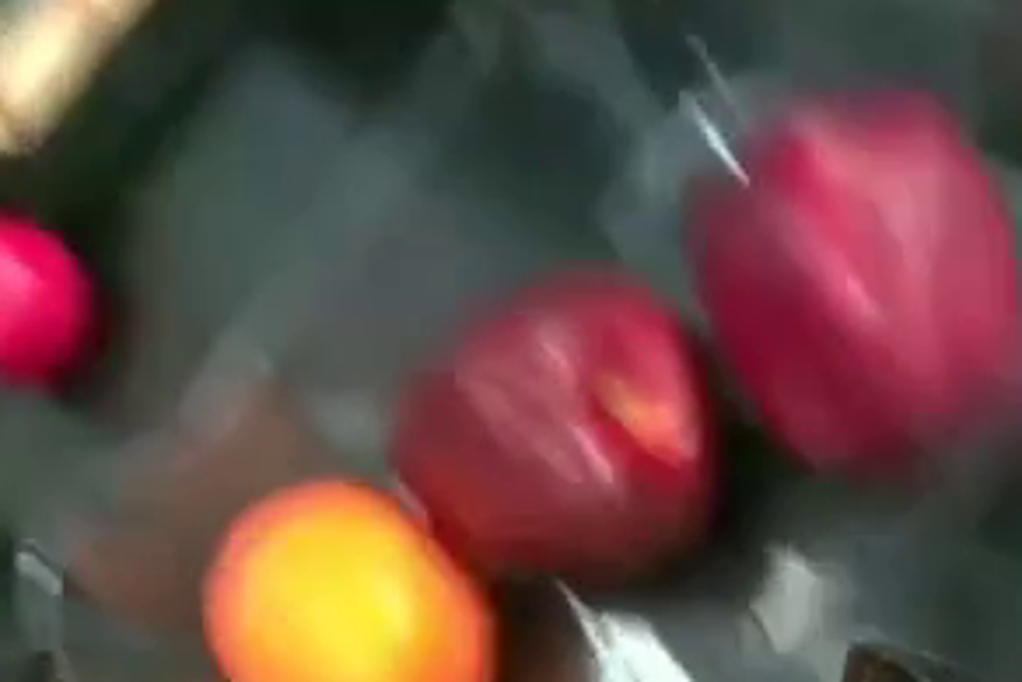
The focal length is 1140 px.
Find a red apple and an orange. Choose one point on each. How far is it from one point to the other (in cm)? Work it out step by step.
Red apple: at (558, 424), depth ≈ 26.7 cm
Orange: at (348, 613), depth ≈ 29.4 cm
Offset in the image plane ≈ 6.8 cm
Depth offset = 29.4 - 26.7 = 2.7 cm
Straight-line distance = √(offset in the image plane² + depth offset²) = √(6.8² + 2.7²) = 7.3 cm
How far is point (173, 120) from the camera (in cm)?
52.2
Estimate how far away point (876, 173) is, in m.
0.244
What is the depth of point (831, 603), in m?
0.287
